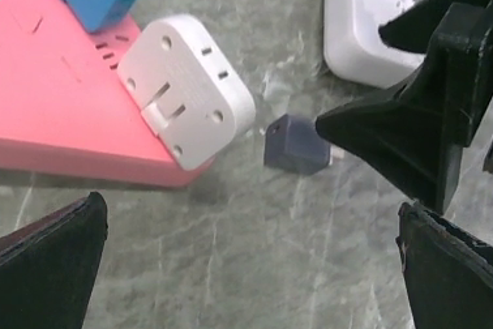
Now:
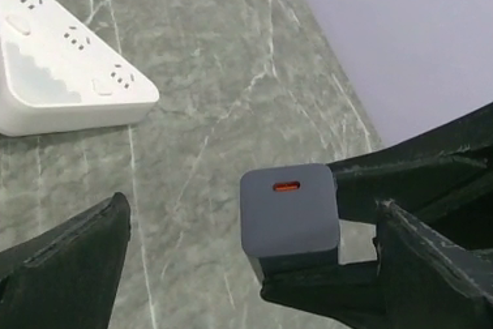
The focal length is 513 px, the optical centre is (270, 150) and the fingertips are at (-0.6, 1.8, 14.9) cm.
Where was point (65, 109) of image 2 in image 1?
[391, 62]
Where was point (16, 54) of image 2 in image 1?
[361, 8]
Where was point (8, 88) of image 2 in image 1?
[353, 32]
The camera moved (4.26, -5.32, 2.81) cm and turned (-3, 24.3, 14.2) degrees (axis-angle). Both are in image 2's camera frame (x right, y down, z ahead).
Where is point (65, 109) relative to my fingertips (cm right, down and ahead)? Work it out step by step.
Same point in image 1: (391, 62)
Lens distortion: small
With the camera's turn undone = (391, 62) rotated by (3, -24.3, -14.2) degrees = (143, 34)
Shift in x = 143 − 65 = 78 px
Pixels from centre = 143 − 270 = -127 px
Depth = (focal length × move right − pixels from centre × move ahead) ÷ shift = (513 × 4.26 − (-127) × 2.81) ÷ 78 = (2185.38 − (-356.87)) ÷ 78 = 2542.25 ÷ 78 = 32.6 cm
Right of the camera ≈ -13.2 cm
Down from the camera ≈ -2.7 cm
From the fingertips = (right, down, depth) − fingertips = (-13.2, -2.7, 32.6) − (-0.6, 1.8, 14.9) = (-12.6, -4.5, 17.7) cm
Between the fingers? no
